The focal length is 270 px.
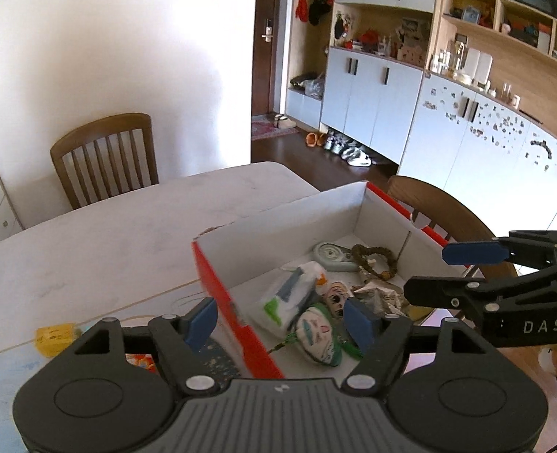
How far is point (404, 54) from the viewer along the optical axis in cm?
171.5

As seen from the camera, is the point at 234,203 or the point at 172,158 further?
the point at 172,158

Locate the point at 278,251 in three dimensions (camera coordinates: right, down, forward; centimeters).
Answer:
(-0.1, 3.5, 38.8)

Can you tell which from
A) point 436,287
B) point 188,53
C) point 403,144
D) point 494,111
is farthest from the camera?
point 403,144

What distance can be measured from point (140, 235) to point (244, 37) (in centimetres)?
107.5

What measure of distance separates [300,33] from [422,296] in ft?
10.369

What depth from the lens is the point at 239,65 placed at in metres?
1.126

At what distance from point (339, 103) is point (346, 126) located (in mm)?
224

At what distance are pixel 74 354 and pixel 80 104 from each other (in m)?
1.195

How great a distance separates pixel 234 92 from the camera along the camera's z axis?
3.953ft

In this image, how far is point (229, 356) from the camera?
0.300m

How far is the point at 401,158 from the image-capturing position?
6.430 feet

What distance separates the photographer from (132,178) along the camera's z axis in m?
1.103

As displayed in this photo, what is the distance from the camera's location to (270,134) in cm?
270.2

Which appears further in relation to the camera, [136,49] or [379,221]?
[136,49]

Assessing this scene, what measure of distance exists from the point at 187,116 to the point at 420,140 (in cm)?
157.4

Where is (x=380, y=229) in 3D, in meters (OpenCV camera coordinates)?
(0.162, 0.005, 0.418)

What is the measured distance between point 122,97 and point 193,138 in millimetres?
415

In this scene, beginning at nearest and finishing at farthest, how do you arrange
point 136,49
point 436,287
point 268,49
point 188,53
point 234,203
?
1. point 436,287
2. point 234,203
3. point 136,49
4. point 188,53
5. point 268,49

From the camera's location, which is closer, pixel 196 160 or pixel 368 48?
pixel 196 160

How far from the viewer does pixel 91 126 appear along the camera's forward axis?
33.39 inches

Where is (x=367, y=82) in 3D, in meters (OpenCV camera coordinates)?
(0.721, -1.186, 1.945)

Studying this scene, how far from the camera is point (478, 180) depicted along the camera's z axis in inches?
56.93
